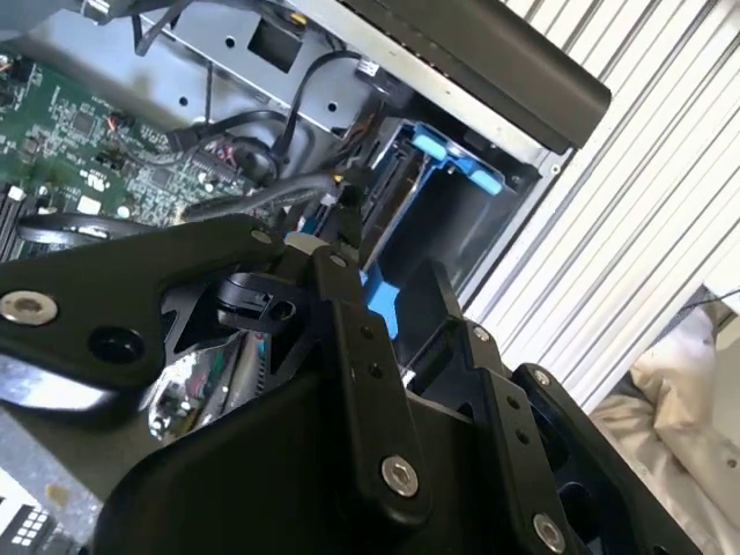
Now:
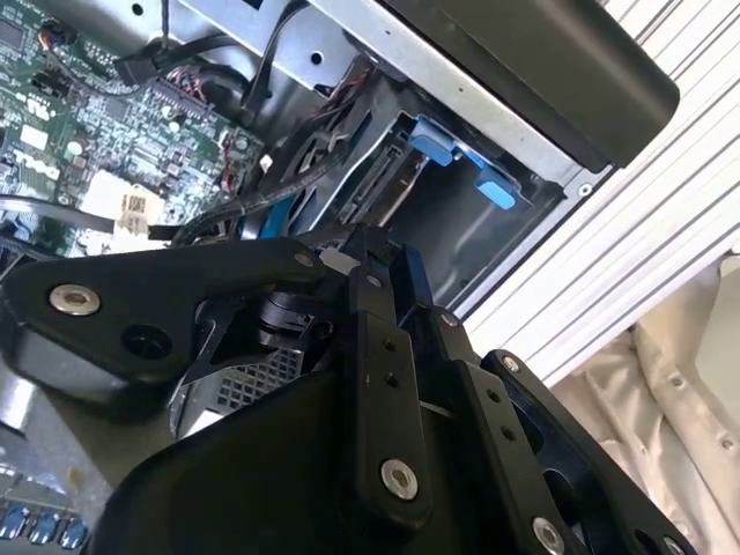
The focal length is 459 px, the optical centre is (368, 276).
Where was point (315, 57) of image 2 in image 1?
[331, 106]
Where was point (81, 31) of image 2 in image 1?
[139, 118]
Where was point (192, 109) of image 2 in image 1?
[224, 173]
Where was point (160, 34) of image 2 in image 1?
[201, 119]
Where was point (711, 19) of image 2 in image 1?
[638, 83]
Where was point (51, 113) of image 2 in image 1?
[106, 185]
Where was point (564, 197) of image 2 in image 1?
[540, 176]
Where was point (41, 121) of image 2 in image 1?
[96, 193]
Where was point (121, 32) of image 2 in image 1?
[170, 119]
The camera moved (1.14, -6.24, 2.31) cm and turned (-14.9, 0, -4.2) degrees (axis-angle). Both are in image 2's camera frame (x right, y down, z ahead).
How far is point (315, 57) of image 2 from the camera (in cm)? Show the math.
Match in image 1: (331, 106)
Lens distortion: small
Corrected for the turn = (331, 106) rotated by (14.9, 0, 4.2) degrees = (345, -51)
Disparity in y = -51 - 57 = -108 px
Pixels from centre = -51 - 276 = -327 px
Depth = (focal length * move down - pixels from centre * move ahead) / disparity = (459 * (-6.24) - (-327) * 2.31) / (-108) = (-2864.16 - (-755.37)) / (-108) = -2108.79 / (-108) = 19.5 cm
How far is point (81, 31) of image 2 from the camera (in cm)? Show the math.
Match in image 1: (139, 118)
Lens distortion: small
Corrected for the turn = (139, 118) rotated by (14.9, 0, 4.2) degrees = (125, -52)
Disparity in y = -52 - 31 = -83 px
Pixels from centre = -52 - 276 = -328 px
Depth = (focal length * move down - pixels from centre * move ahead) / disparity = (459 * (-6.24) - (-328) * 2.31) / (-83) = (-2864.16 - (-757.68)) / (-83) = -2106.48 / (-83) = 25.4 cm
